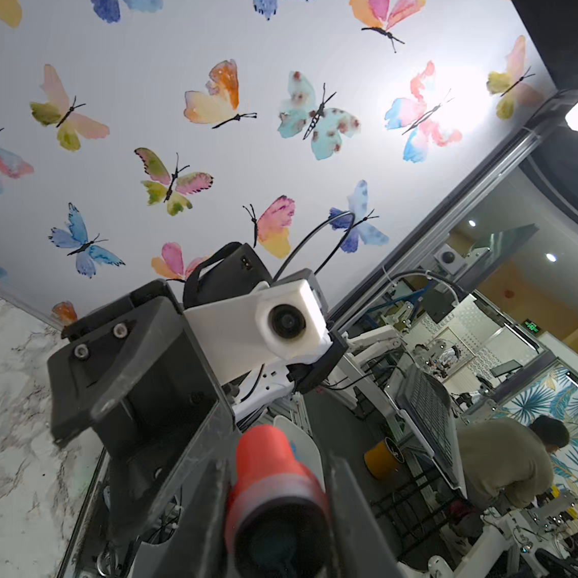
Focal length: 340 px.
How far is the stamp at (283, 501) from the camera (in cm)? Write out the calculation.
True size ≈ 2.3 cm
Edges: (229, 501), (327, 501)
Apparent size = 327 - 229 = 98 px
Depth = focal length × true size / apparent size = 340 × 2.3 / 98 = 8.0 cm
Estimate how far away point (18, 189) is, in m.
0.628
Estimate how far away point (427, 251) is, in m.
0.718
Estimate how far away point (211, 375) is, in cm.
19.7
